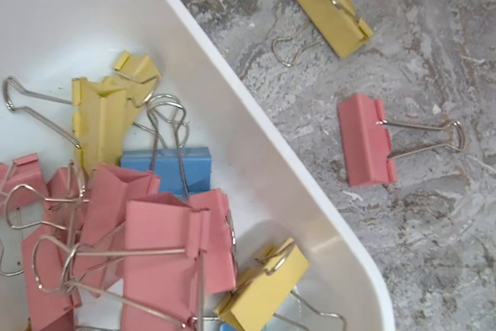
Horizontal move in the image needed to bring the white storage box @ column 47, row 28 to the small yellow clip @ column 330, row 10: right.
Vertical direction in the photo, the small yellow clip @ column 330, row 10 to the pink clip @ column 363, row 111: down.
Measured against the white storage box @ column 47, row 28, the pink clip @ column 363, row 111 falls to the right in the image.
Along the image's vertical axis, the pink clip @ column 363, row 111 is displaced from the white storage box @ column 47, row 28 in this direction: down.
